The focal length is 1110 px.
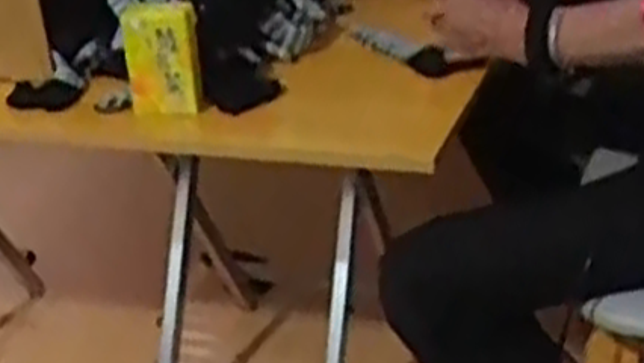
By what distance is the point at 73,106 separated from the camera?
1.131 meters

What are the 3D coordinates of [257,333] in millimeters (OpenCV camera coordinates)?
(-94, 223, 1633)

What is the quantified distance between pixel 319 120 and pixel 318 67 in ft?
0.285

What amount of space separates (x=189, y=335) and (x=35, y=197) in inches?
12.60

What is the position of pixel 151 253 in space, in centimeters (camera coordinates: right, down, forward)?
(-23.4, 9.9, 152.4)

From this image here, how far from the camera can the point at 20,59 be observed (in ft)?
3.828

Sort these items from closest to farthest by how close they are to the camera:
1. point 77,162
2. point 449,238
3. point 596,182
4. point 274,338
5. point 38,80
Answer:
point 449,238, point 38,80, point 596,182, point 77,162, point 274,338

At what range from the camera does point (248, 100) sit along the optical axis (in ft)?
3.694

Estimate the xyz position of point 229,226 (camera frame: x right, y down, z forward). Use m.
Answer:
(-0.145, 0.070, 1.738)

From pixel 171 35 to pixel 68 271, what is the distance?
2.391 ft

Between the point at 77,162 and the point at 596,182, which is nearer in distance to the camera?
the point at 596,182

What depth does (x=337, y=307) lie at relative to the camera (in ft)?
4.336

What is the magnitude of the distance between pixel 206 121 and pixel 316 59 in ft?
0.496

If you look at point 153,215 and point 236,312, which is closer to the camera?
point 153,215

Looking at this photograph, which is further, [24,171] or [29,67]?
[24,171]

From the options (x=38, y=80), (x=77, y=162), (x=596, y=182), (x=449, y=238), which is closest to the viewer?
(x=449, y=238)

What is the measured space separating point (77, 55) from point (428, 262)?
19.98 inches

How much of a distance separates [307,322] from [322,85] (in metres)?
0.466

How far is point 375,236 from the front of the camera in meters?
1.321

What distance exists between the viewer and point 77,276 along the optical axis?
1669 millimetres

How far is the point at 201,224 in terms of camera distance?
5.008ft

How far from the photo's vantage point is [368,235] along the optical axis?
1319mm

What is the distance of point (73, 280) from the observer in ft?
5.483
